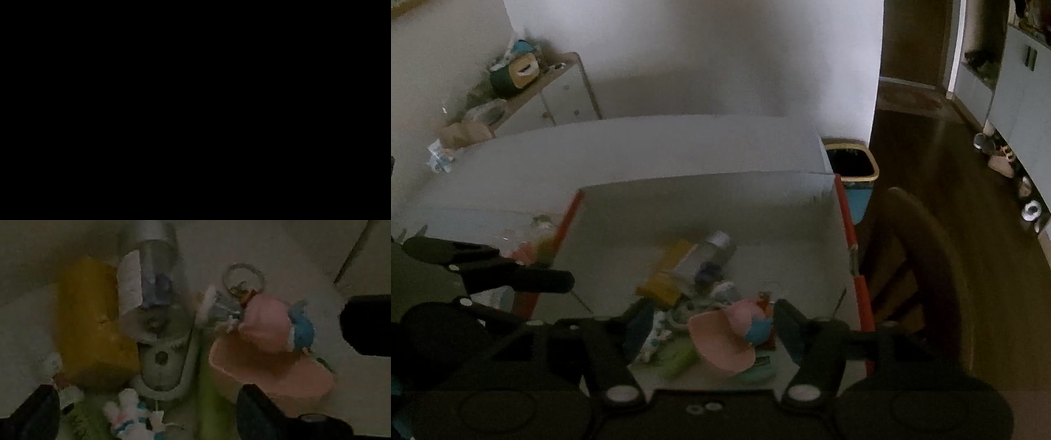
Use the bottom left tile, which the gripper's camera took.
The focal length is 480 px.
- How far do you reckon the yellow block @ <89, 331> is from the pink figure keychain @ <267, 319>?
- About 10.3 centimeters.
- how long the yellow block @ <89, 331> is?
- About 8.3 centimeters.
- how far away is the pink figure keychain @ <267, 319> from the camera in this shot
- About 27.4 centimeters.
